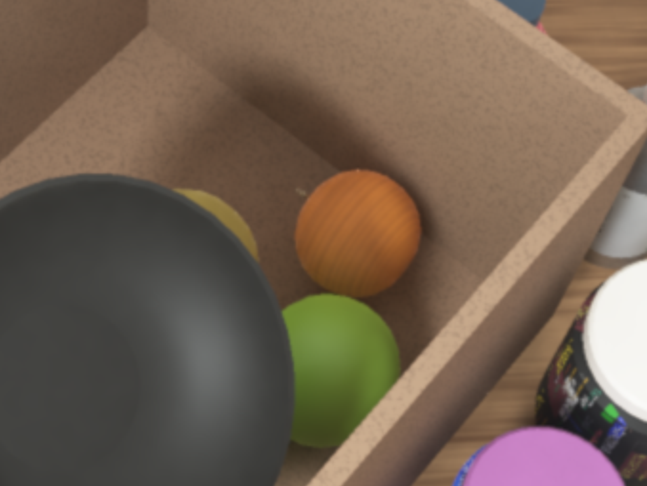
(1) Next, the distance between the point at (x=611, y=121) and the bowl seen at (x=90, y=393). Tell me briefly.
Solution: Close to 10.2 inches.
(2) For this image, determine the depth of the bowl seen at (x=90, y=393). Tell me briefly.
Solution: About 29.2 inches.
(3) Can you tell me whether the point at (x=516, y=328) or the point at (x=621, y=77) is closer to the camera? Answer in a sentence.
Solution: I'd say the point at (x=516, y=328).
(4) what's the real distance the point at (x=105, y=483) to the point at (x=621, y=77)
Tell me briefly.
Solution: Roughly 17.7 inches.
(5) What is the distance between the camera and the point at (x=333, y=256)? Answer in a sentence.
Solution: The depth is 35.6 inches.
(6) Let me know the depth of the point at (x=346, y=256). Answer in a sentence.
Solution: Its depth is about 35.5 inches.
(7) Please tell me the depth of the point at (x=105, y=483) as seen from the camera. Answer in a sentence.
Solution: The point at (x=105, y=483) sits about 29.2 inches away.
